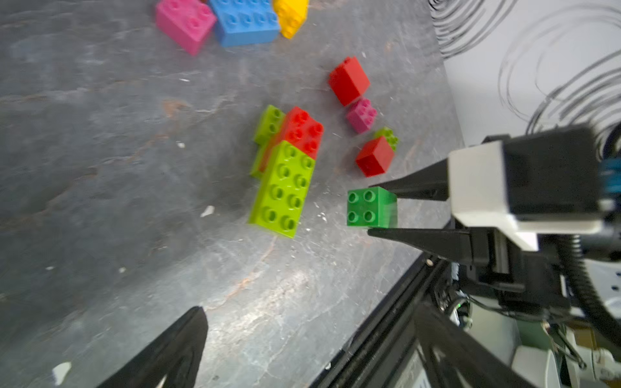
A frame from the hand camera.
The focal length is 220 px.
1. After mirroring the image horizontally, which of the two has the larger x coordinate, the pink brick located at (184, 23) or the yellow brick located at (290, 15)?
the pink brick
2. Subtracting the camera distance of the small lime brick located at (388, 136) from that of the lime two-by-four brick located at (284, 188), is the result positive or negative?
negative
3. Suppose the camera were aimed squarely at the pink brick located at (184, 23). Which way, left or right, should it pan to center the small lime brick located at (388, 136)?
right
4. With fake shallow focus locked on the nearest part of the scene, which of the small lime brick located at (388, 136) or the red two-by-two brick located at (304, 133) would look crisper?
the red two-by-two brick
5. Suppose a cable pulls the lime two-by-four brick located at (284, 188) and the tilted red brick located at (348, 80) toward the lens at the same speed. Does the tilted red brick located at (348, 80) arrive first?
no
6. If a radar at the camera scanned the scene, which of the pink brick located at (184, 23) or the tilted red brick located at (348, 80) would give the longer echo delay?
the tilted red brick
